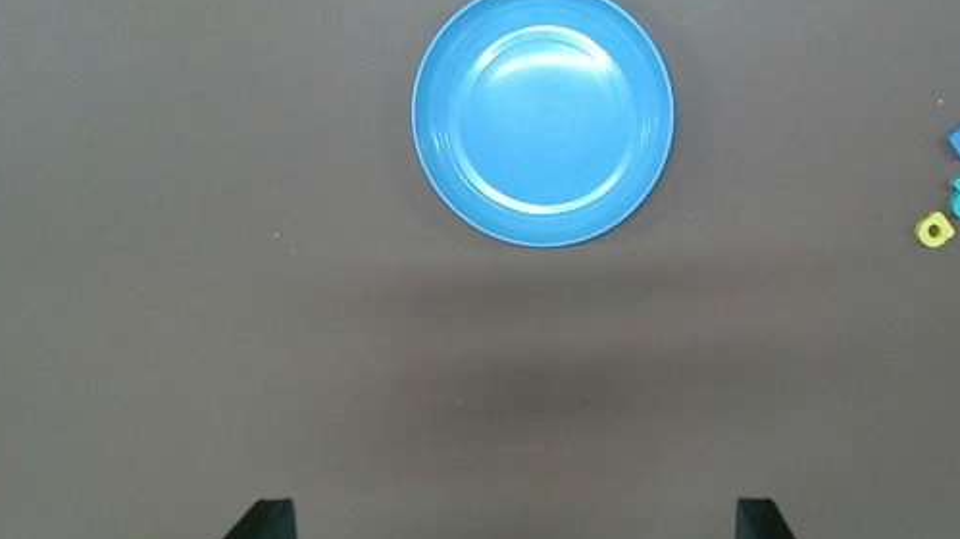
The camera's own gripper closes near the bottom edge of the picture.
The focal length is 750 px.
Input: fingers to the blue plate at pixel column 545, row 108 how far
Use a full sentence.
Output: The straight-line distance between the gripper tips and the blue plate at pixel column 545, row 108 is 43.9 centimetres.
